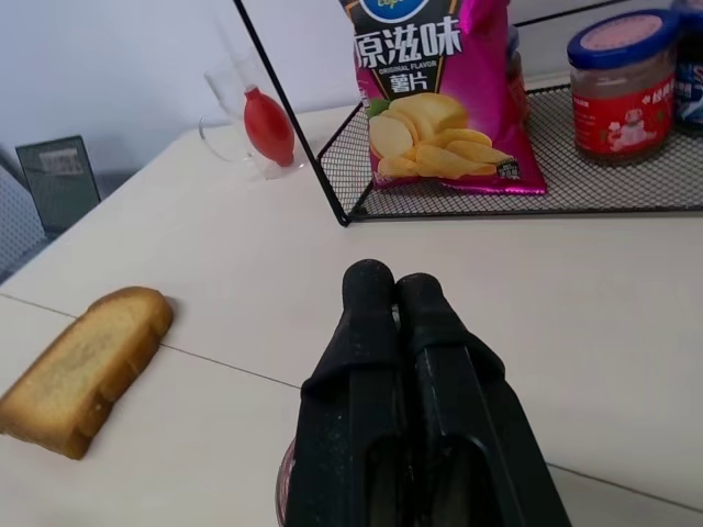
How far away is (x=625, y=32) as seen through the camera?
0.265 meters

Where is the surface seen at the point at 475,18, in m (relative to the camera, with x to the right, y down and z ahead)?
(0.073, -0.143, 0.247)

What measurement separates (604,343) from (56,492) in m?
0.338

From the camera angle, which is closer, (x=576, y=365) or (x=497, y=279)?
(x=576, y=365)

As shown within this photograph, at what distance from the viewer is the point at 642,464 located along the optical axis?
6.77 inches

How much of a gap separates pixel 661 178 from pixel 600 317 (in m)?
0.120

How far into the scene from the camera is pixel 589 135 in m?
0.295

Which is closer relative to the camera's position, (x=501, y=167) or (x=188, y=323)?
(x=501, y=167)

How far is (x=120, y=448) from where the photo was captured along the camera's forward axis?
28.0 centimetres

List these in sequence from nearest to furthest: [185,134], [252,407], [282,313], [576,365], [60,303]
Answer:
1. [576,365]
2. [252,407]
3. [282,313]
4. [60,303]
5. [185,134]

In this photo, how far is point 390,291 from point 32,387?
363 mm

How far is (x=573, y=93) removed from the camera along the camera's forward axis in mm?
290

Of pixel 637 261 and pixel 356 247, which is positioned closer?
pixel 637 261

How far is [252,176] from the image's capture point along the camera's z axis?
52.4cm

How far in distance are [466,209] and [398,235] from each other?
5.4 centimetres

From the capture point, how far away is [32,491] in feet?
0.921

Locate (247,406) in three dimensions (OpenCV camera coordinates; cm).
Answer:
(-6.3, 8.8, 26.7)

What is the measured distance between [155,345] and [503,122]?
30.5 cm

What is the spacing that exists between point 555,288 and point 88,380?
32.6 cm

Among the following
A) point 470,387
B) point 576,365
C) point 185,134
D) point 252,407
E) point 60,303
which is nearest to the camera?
point 470,387

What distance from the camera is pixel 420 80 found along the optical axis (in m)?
0.275

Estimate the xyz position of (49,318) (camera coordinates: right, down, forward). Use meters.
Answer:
(-0.316, 0.056, 0.449)

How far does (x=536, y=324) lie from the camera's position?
23.5cm
